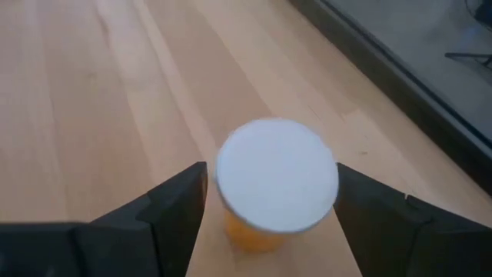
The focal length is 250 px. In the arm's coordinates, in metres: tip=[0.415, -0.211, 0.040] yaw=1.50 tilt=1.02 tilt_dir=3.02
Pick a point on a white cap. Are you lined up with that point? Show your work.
White cap: at (277, 172)
Spot straight below the gripper: (270, 182)
Gap right in the picture: about 0.001 m
Gap up in the picture: about -0.001 m
Picture right, in the arm's axes = (cos(yaw), sin(yaw)) = (cos(1.50), sin(1.50)) = (0.071, 0.997)
Picture up, in the arm's axes = (-sin(yaw), cos(yaw)) = (-0.997, 0.071)
Move = gap right * picture right + gap up * picture up = 0.001 * (0.071, 0.997) + (-0.001) * (-0.997, 0.071) = (0.001, 0.001) m
Target = tip + move = (0.415, -0.211) + (0.001, 0.001) = (0.416, -0.210) m
Length of the move = sqrt(0.001^2 + 0.001^2) = 0.001 m
Lined up (within 0.02 m)? 0.001 < 0.02, so yes
